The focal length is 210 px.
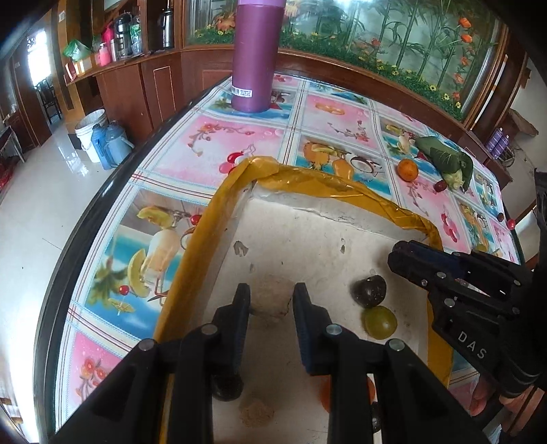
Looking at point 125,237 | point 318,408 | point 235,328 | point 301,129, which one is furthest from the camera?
point 301,129

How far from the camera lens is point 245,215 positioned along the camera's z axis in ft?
0.56

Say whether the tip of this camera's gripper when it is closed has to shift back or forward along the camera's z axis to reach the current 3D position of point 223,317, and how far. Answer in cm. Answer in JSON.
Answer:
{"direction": "back", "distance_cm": 4.6}

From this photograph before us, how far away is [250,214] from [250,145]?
11.0cm

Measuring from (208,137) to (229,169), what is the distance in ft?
0.23

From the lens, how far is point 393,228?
0.559 feet

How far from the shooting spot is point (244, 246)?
6.23 inches

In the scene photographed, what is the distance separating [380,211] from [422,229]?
4.7 centimetres

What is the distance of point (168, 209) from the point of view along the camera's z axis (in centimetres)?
17.2

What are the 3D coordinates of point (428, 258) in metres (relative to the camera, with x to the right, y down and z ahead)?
(0.114, 0.017, 0.119)

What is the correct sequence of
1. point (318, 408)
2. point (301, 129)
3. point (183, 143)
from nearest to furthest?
1. point (318, 408)
2. point (183, 143)
3. point (301, 129)

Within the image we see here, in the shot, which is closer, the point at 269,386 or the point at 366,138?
the point at 269,386

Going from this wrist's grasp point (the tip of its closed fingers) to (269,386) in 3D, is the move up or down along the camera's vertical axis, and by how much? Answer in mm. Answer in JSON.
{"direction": "down", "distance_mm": 64}

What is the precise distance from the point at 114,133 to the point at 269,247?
1408 mm

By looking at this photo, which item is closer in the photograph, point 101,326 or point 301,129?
point 101,326

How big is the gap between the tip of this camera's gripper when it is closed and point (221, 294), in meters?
0.04

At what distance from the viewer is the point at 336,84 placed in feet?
2.82

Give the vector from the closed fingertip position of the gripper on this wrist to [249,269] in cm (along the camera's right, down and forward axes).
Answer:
(-1.5, -1.0, 2.0)

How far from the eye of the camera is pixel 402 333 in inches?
5.38

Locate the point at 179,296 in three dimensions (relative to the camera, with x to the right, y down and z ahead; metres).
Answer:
(-0.045, 0.030, 0.094)

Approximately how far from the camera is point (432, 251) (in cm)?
12.3

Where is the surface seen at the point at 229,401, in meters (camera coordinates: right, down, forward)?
(-0.027, 0.108, 0.103)

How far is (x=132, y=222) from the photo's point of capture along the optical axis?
15.8 cm

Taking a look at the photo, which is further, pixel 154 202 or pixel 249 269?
pixel 154 202

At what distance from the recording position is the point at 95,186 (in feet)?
3.56

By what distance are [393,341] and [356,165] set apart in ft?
0.75

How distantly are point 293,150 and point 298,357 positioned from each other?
0.22 meters
